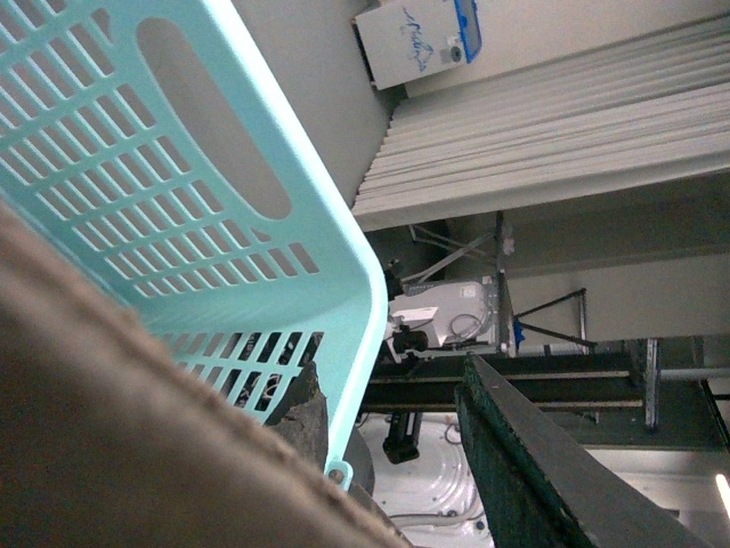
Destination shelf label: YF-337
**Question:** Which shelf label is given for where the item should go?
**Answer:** The item should go to the shelf labelled YF-337.

**Question:** Which would the camera see as farther away: pixel (241, 207) or pixel (252, 53)?
**Answer:** pixel (241, 207)

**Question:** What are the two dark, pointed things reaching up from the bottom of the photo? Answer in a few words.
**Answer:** The gripper's fingers

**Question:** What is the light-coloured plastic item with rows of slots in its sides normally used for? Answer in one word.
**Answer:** Storage

**Question:** Which of the basket at pixel (171, 171) and pixel (172, 219) is at the front, depth-wise?
**Answer:** basket at pixel (171, 171)

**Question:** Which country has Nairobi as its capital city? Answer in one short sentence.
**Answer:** Nairobi is the capital of Kenya.

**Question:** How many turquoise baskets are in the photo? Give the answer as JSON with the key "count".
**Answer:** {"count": 1}

